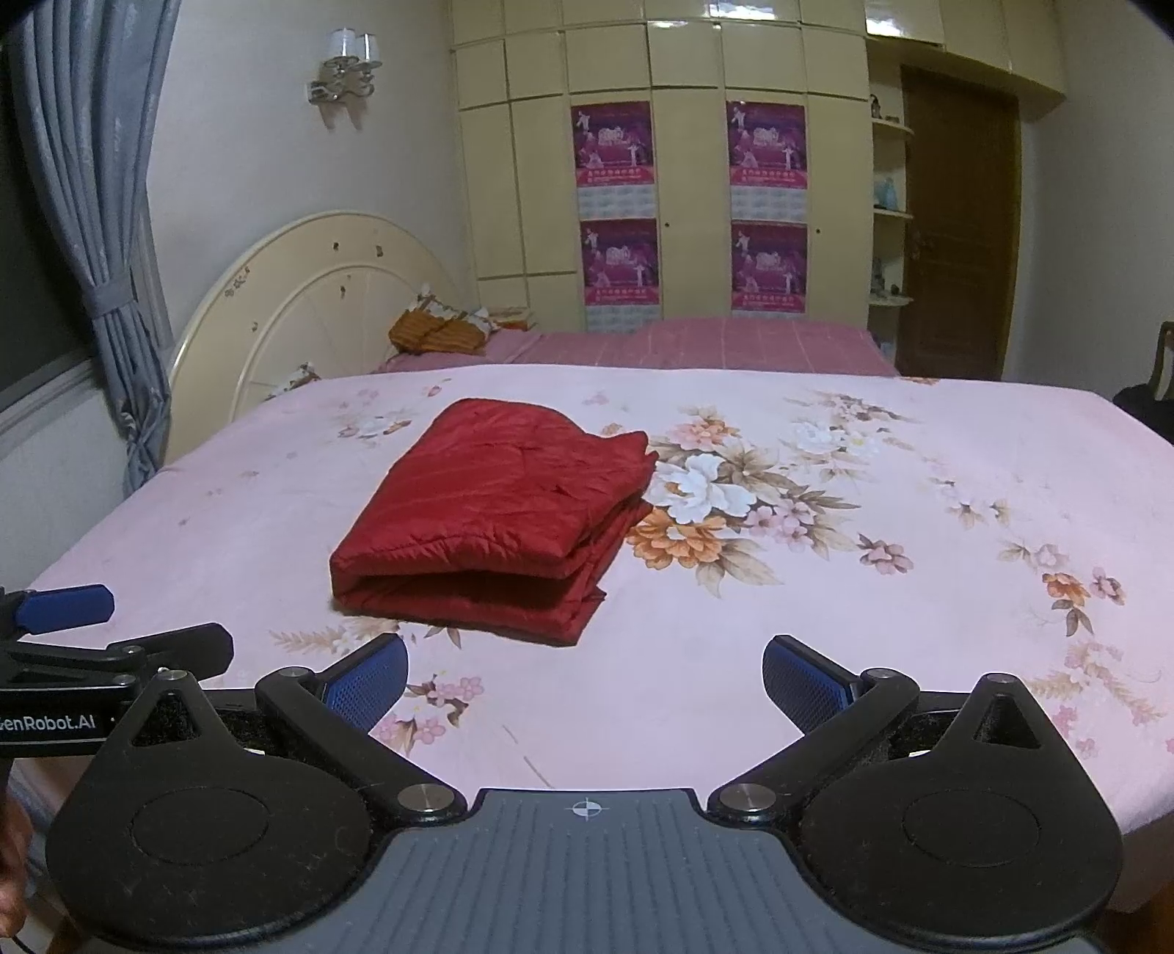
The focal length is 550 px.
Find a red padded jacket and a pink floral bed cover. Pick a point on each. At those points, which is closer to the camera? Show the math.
Red padded jacket: pixel (499, 525), depth ≈ 40.0 cm
Pink floral bed cover: pixel (952, 531), depth ≈ 44.2 cm
Comparison: 40.0 < 44.2
Answer: red padded jacket
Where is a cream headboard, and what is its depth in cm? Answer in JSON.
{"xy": [320, 293], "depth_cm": 142.4}
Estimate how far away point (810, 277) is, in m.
2.264
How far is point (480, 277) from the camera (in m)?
2.518
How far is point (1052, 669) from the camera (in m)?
0.286
